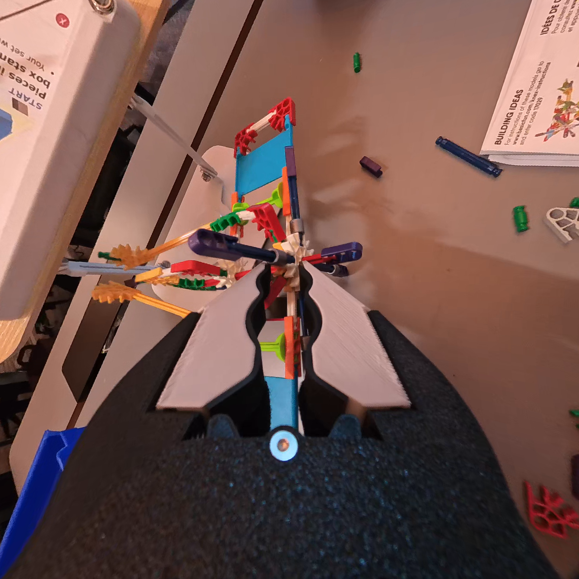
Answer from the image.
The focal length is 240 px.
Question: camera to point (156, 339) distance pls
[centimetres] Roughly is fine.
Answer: 35 cm.

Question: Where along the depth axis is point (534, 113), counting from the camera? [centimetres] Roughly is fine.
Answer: 17 cm.

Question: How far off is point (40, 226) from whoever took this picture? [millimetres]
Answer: 152 mm.

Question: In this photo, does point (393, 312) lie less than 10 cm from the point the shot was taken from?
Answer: No.

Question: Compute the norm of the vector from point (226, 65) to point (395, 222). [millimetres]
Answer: 354 mm.

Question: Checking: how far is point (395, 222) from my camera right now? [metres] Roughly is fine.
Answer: 0.21 m.

